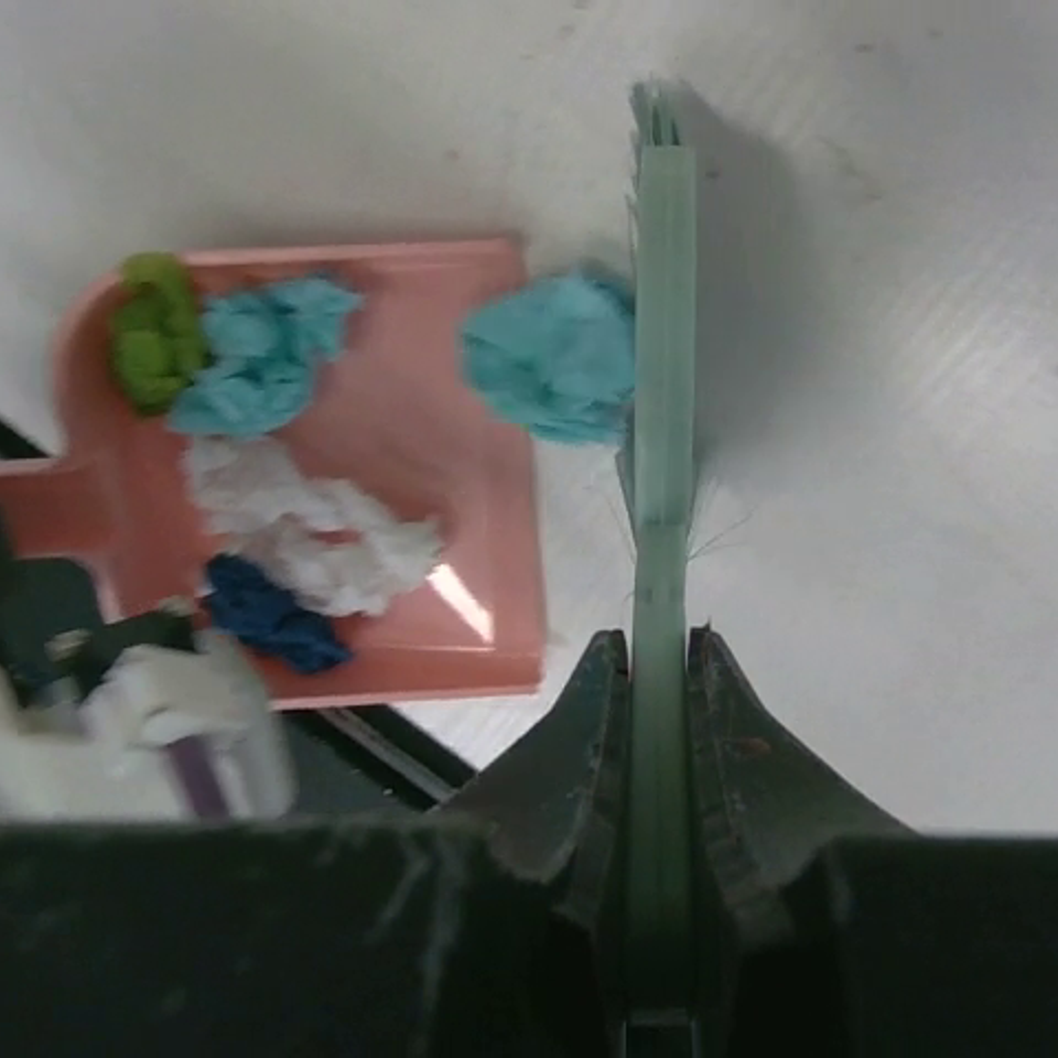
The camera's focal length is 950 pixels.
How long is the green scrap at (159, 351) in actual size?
Roughly 40 millimeters
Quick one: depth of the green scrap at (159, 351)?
Roughly 263 millimeters
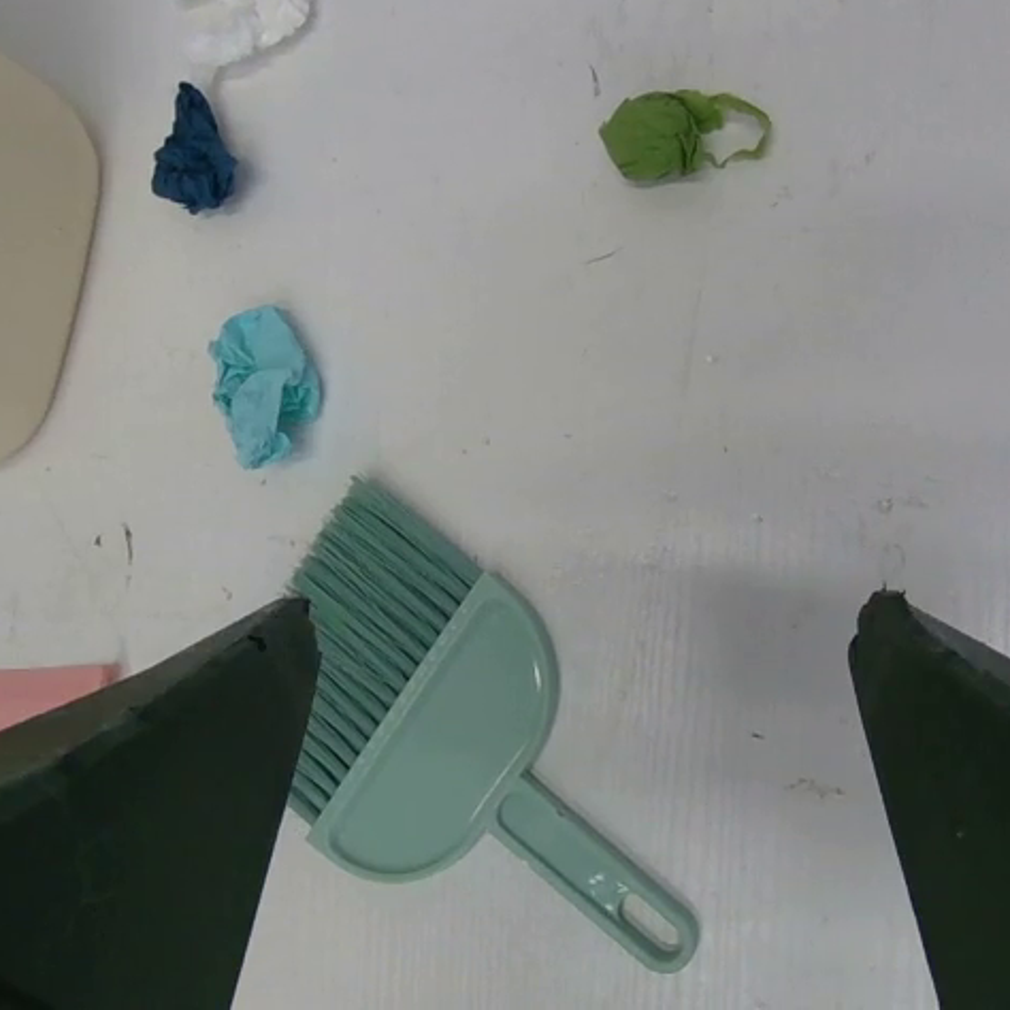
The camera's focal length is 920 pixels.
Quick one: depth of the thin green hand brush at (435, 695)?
Roughly 335 millimeters
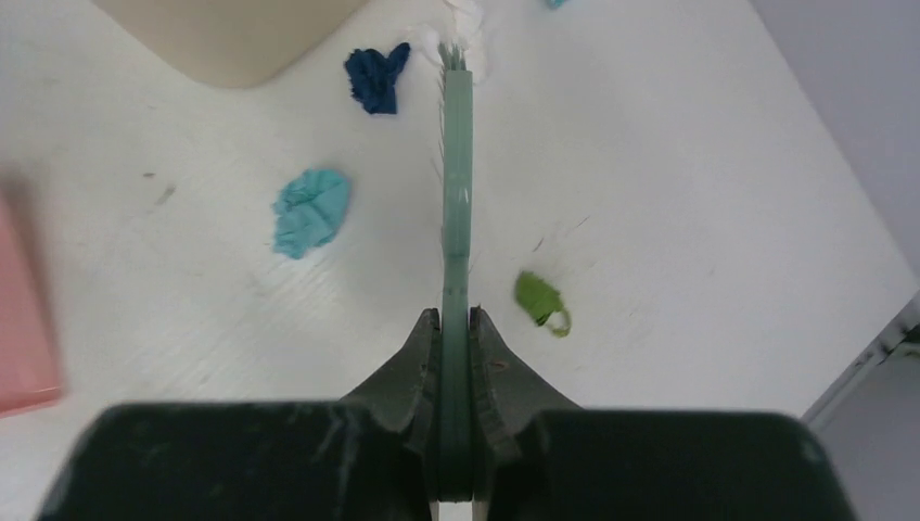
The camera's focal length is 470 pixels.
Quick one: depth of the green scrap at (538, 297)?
Roughly 355 millimeters
